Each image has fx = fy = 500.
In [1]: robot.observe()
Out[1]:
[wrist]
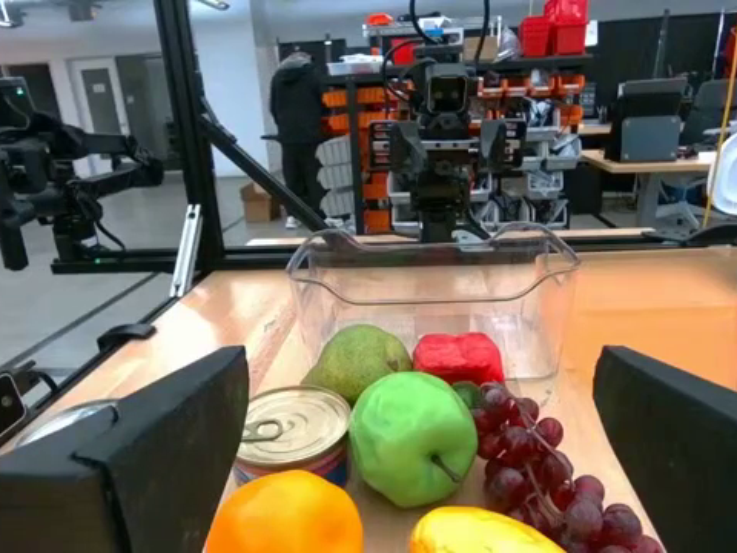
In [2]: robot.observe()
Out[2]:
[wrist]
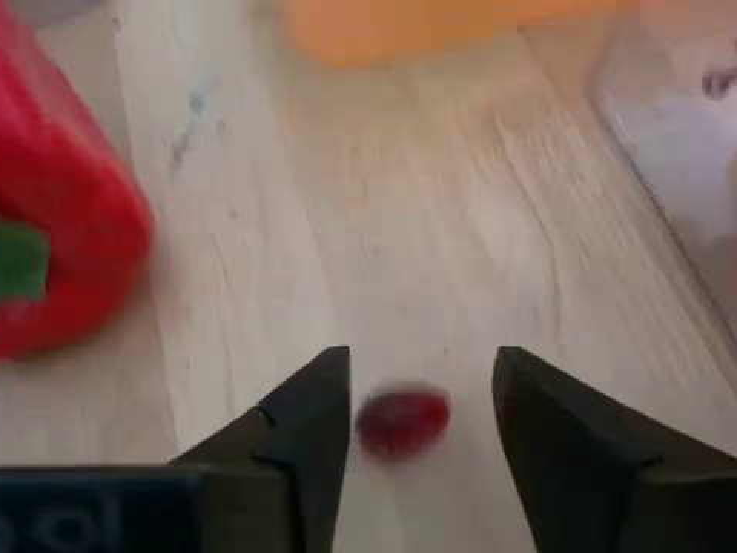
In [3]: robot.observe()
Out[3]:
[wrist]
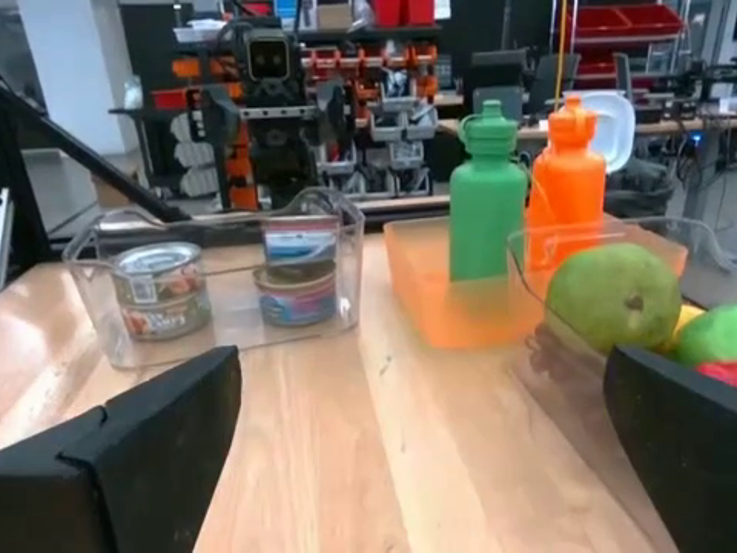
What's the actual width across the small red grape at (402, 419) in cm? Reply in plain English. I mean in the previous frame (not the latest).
About 2.3 centimetres across.
